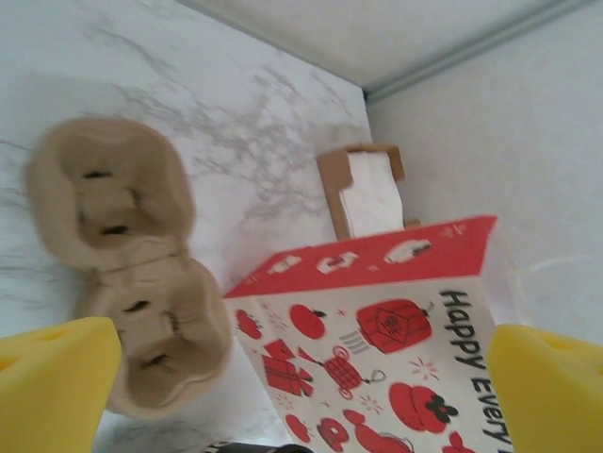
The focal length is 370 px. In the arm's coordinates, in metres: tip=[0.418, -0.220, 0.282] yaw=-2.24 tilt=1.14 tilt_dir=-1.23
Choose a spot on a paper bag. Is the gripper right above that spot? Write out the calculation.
Paper bag: pixel (365, 332)
Spot straight below the gripper: (19, 349)
Error right in the image ~ 0.190 m
Error up in the image ~ 0.019 m
Image right, in the arm's axes = (cos(yaw), sin(yaw)) = (cos(-2.24), sin(-2.24)) = (-0.620, -0.784)
Image up, in the arm's axes = (-sin(yaw), cos(yaw)) = (0.784, -0.620)
Move = error right * image right + error up * image up = 0.190 * (-0.620, -0.784) + 0.019 * (0.784, -0.620) = (-0.103, -0.161) m
Goal = tip + move = (0.418, -0.220) + (-0.103, -0.161) = (0.315, -0.381) m
Distance to move = sqrt((-0.103)**2 + (-0.161)**2) = 0.191 m
Lined up (within 0.02 m)? 0.191 >= 0.02, so no
